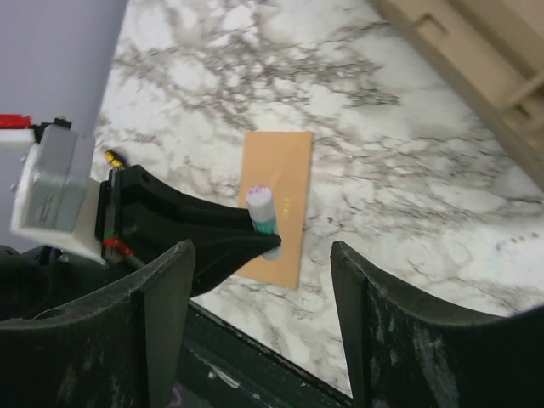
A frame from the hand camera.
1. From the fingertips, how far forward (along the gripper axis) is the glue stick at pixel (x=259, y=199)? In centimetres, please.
~7.9 cm
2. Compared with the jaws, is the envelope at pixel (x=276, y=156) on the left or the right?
Right
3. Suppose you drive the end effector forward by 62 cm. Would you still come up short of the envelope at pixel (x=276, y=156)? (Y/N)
N
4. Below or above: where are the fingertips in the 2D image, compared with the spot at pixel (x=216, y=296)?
Above
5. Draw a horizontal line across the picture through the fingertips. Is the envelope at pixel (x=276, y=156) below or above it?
Above
